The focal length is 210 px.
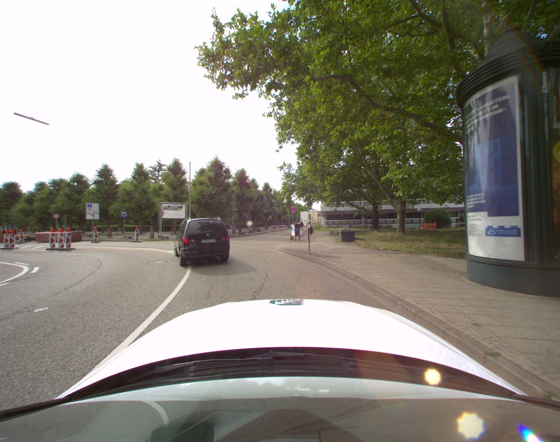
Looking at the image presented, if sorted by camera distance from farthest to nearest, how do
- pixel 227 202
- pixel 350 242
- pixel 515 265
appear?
pixel 227 202
pixel 350 242
pixel 515 265

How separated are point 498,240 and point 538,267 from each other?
0.65m

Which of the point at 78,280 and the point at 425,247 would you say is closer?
the point at 78,280

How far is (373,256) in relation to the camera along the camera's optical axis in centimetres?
779

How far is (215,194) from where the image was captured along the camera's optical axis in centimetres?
2399

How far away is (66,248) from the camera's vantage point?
14.9m

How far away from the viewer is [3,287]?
5.59 m

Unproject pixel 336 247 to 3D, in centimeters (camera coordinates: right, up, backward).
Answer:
(278, -143, -1104)

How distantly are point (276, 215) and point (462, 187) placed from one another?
5451 centimetres

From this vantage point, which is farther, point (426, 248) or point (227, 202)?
point (227, 202)

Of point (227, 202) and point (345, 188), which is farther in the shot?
point (345, 188)

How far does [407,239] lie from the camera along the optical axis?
1332 cm

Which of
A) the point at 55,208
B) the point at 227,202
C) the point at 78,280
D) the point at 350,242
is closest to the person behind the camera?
the point at 78,280

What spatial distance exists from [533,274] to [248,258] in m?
7.85

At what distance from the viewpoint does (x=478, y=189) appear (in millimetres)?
4391

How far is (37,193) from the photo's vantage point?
40278 millimetres

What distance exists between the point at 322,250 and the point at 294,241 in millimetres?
5968

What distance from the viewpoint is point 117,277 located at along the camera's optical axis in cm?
635

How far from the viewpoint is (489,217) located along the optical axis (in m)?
4.23

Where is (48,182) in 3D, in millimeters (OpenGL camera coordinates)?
(-41425, 6487, -36876)

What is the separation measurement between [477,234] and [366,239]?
992 cm

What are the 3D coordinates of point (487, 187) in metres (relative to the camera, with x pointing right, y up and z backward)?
(4.13, 0.64, -4.24)

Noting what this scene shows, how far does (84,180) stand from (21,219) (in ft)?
71.2
